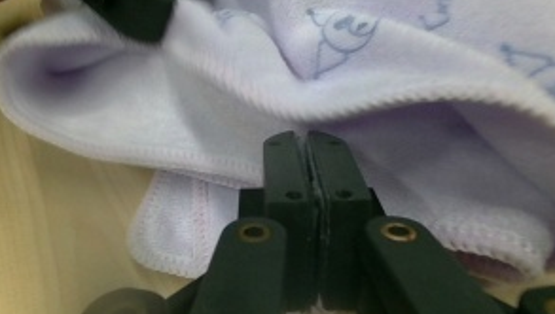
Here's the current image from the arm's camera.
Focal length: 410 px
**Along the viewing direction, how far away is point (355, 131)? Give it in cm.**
11.3

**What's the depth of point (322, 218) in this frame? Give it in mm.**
81

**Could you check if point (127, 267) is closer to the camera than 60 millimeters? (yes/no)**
No.

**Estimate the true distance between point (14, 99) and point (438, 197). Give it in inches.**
5.8

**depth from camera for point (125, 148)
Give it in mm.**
139

